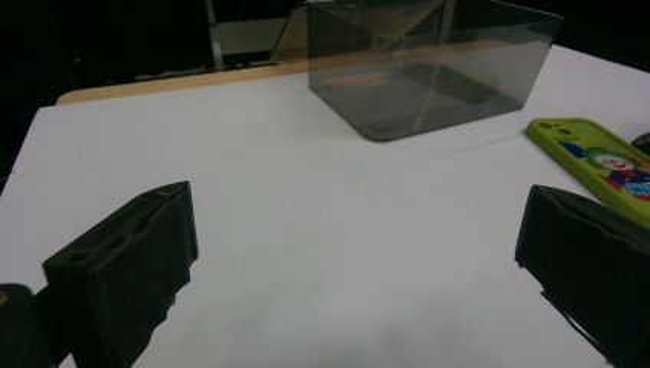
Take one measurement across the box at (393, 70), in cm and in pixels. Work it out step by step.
Real span ≈ 25.6 cm
Edge pixels: (308, 70), (538, 70)
Span in pixels = 538 − 308 = 230 px
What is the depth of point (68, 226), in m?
0.227
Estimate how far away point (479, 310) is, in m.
0.188
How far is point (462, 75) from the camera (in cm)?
31.6
